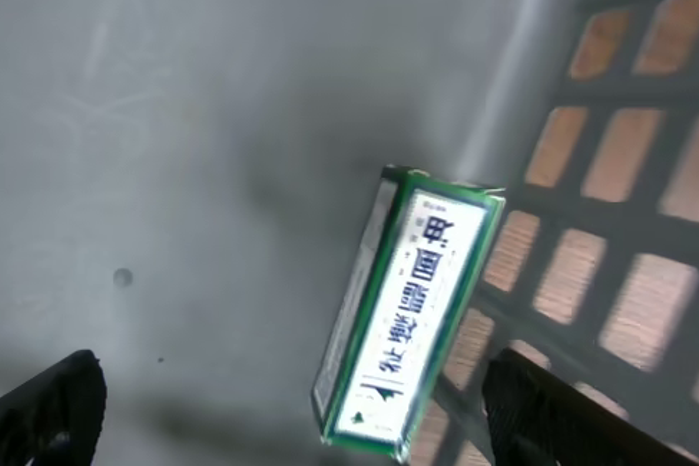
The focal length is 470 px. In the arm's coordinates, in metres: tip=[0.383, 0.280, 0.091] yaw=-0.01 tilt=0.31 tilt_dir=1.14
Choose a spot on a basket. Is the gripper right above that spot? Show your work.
Basket: at (53, 121)
Where the gripper would land: (268, 268)
Error right in the image ≈ -0.068 m
Error up in the image ≈ 0.051 m
Image right, in the arm's axes = (cos(yaw), sin(yaw)) = (cos(-0.01), sin(-0.01)) = (1.000, -0.010)
Image up, in the arm's axes = (-sin(yaw), cos(yaw)) = (0.010, 1.000)
Move = error right × image right + error up × image up = -0.068 × (1.000, -0.010) + 0.051 × (0.010, 1.000) = (-0.067, 0.052) m
Target = tip + move = (0.383, 0.280) + (-0.067, 0.052) = (0.316, 0.332) m
Distance to move = √((-0.067)² + 0.052²) = 0.085 m
Lined up (within 0.02 m)? 0.085 ≥ 0.02, so no
